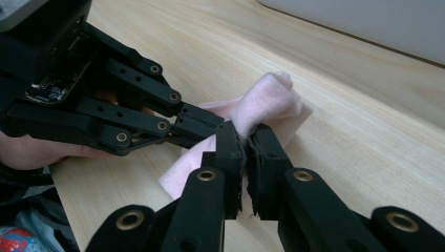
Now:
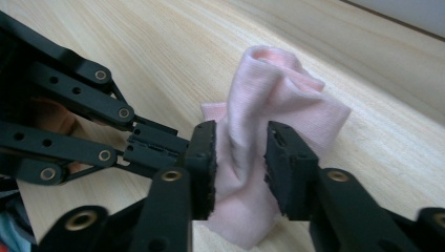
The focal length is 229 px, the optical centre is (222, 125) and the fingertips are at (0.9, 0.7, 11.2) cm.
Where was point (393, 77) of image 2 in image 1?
[349, 72]
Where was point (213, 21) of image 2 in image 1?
[216, 40]
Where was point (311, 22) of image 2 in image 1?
[289, 38]
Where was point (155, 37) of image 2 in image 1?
[169, 52]
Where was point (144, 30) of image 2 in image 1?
[160, 48]
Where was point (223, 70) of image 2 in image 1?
[223, 75]
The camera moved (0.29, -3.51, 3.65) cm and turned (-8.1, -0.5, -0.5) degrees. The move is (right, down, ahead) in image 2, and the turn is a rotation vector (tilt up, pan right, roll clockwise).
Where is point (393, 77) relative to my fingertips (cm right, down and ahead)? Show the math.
Same point in image 1: (349, 72)
Lens distortion: small
With the camera's turn undone = (349, 72) rotated by (8.1, 0.5, 0.5) degrees = (358, 37)
Parallax in y = 37 - 77 = -40 px
Pixels from centre = 37 - 125 = -88 px
Depth = (focal length * move down - pixels from centre * move ahead) / parallax = (229 * (-3.51) - (-88) * 3.65) / (-40) = (-803.79 - (-321.2)) / (-40) = -482.59 / (-40) = 12.1 cm
Right of the camera = (x - centre x) * depth / focal length = (393 - 222) * 12.1 / 229 = 9.0 cm
Down from the camera = (y - centre y) * depth / focal length = (77 - 125) * 12.1 / 229 = -2.5 cm
Offset = (right, down, depth) - fingertips = (9.0, -2.5, 12.1) - (0.9, 0.7, 11.2) = (8.1, -3.2, 0.9) cm
Would the fingertips close on that exact spot? no
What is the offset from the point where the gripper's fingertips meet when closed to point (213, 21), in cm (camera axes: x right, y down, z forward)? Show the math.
Same point in image 1: (216, 40)
Lens distortion: small
With the camera's turn undone = (216, 40) rotated by (8.1, 0.5, 0.5) degrees = (219, 1)
Parallax in y = 1 - 21 = -20 px
Pixels from centre = 1 - 125 = -124 px
Depth = (focal length * move down - pixels from centre * move ahead) / parallax = (229 * (-3.51) - (-124) * 3.65) / (-20) = (-803.79 - (-452.6)) / (-20) = -351.19 / (-20) = 17.6 cm
Right of the camera = (x - centre x) * depth / focal length = (213 - 222) * 17.6 / 229 = -0.7 cm
Down from the camera = (y - centre y) * depth / focal length = (21 - 125) * 17.6 / 229 = -8.0 cm
Offset = (right, down, depth) - fingertips = (-0.7, -8.0, 17.6) - (0.9, 0.7, 11.2) = (-1.6, -8.7, 6.4) cm
Would the fingertips close on that exact spot? no
